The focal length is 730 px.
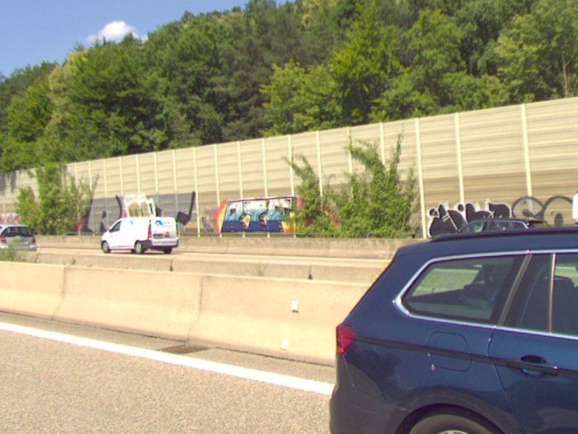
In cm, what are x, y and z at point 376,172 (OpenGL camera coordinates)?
(397, 195, -3244)

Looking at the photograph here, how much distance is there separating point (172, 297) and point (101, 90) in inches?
1973

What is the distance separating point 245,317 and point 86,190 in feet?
149

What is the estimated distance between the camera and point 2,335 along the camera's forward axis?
10.5 metres

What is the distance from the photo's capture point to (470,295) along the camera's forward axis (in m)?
4.34

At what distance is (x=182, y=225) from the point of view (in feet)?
119

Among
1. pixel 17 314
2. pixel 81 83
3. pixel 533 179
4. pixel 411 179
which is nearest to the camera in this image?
pixel 17 314

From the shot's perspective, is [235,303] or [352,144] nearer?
[235,303]

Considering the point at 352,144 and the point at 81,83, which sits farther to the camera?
the point at 81,83

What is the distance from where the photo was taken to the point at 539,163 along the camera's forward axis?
1063 inches

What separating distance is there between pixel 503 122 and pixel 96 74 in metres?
37.0

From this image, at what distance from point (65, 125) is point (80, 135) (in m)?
1.87

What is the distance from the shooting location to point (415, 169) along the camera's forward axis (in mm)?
31058

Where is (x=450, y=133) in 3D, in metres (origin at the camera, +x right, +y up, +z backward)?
(6.71, 3.39, -29.72)

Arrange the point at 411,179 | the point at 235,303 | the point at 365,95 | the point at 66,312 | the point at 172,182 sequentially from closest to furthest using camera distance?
the point at 235,303 → the point at 66,312 → the point at 411,179 → the point at 172,182 → the point at 365,95

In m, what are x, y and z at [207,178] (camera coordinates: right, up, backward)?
(-4.54, 2.16, -41.71)

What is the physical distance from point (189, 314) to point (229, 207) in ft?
102

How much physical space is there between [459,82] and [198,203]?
660 inches

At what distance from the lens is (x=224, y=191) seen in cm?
4057

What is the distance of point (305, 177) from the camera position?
36.0 meters

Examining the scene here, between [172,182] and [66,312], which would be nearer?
[66,312]

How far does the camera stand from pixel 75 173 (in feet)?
173

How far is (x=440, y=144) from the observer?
30.1 m
